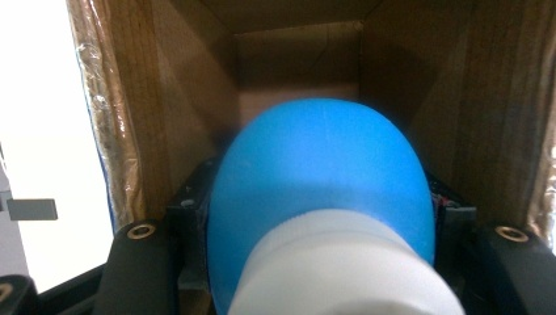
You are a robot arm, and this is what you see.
Please tell me whether the point at (143, 277) or the point at (74, 82) is farther from the camera. -> the point at (74, 82)
the camera and the point at (133, 247) more than 3 cm apart? (Y/N) -> Y
From where the camera stands, is the point at (126, 239) or the point at (22, 189) closer? -> the point at (126, 239)
Is it the point at (101, 256) or the point at (283, 68) that's farther from the camera? -> the point at (101, 256)
Compute the norm of the vector from the point at (143, 277) to the point at (133, 247). A rough figure will do. -> about 1 cm
